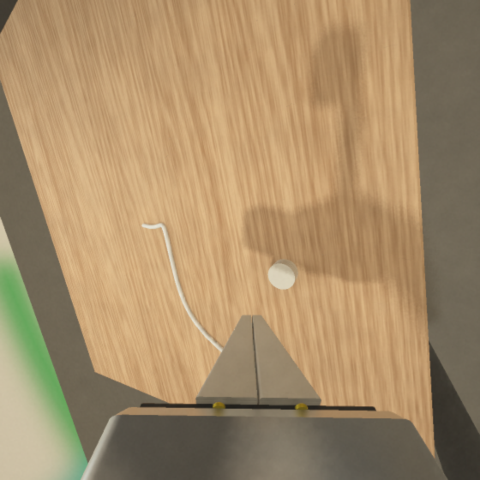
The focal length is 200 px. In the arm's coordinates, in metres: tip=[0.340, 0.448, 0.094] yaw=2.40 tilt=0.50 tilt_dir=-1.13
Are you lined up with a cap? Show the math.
Cap: pixel (283, 273)
Where the gripper would land: (280, 279)
Offset right in the picture ≈ 0.002 m
Offset up in the picture ≈ 0.006 m
Picture right, in the arm's axes = (cos(yaw), sin(yaw)) = (cos(2.40), sin(2.40)) = (-0.737, 0.675)
Picture up, in the arm's axes = (-sin(yaw), cos(yaw)) = (-0.675, -0.737)
Move = offset right × picture right + offset up × picture up = 0.002 × (-0.737, 0.675) + 0.006 × (-0.675, -0.737) = (-0.006, -0.003) m
Target = tip + move = (0.340, 0.448) + (-0.006, -0.003) = (0.334, 0.445) m
Length of the move = √((-0.006)² + (-0.003)²) = 0.007 m
Lined up (within 0.02 m)? 0.007 < 0.02, so yes
